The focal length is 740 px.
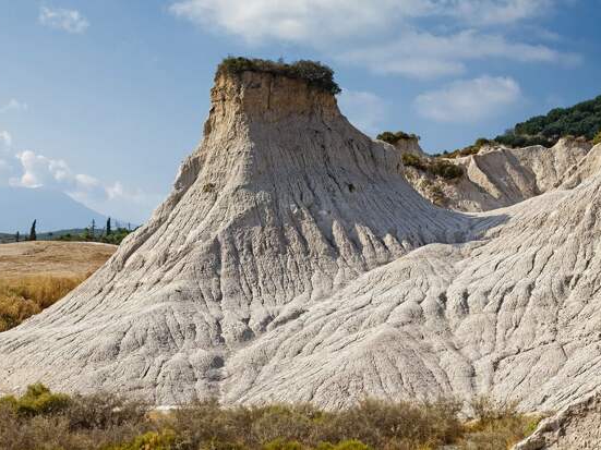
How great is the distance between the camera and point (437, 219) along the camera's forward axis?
32.4 metres

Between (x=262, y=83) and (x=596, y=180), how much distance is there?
15.5 metres

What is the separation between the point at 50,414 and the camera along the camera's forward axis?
16627 mm

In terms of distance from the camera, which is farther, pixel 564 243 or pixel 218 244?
pixel 218 244

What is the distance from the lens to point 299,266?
1124 inches

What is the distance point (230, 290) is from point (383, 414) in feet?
40.3

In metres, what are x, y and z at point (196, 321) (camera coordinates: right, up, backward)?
(-3.52, -3.29, -25.20)

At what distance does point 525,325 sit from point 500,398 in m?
3.09

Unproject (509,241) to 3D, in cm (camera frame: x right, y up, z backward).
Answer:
(733, -57, -2623)

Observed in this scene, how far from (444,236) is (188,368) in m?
12.4

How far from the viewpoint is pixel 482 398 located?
1771 centimetres

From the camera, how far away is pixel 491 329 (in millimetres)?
22053

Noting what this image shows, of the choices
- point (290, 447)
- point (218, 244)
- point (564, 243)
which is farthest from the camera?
point (218, 244)

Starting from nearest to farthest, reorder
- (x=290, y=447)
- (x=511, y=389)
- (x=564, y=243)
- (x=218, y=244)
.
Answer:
1. (x=290, y=447)
2. (x=511, y=389)
3. (x=564, y=243)
4. (x=218, y=244)

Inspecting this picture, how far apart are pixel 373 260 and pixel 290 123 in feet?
29.5

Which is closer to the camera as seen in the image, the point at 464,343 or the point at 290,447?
the point at 290,447

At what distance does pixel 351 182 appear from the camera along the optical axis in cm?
3330

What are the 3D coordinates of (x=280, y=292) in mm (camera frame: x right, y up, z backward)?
(-720, -2478, -27288)

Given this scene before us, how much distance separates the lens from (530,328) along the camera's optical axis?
21.4 meters

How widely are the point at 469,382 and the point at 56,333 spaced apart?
15041mm

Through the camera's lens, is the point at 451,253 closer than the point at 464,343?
No

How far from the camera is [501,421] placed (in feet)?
54.6

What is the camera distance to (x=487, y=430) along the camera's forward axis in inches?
616
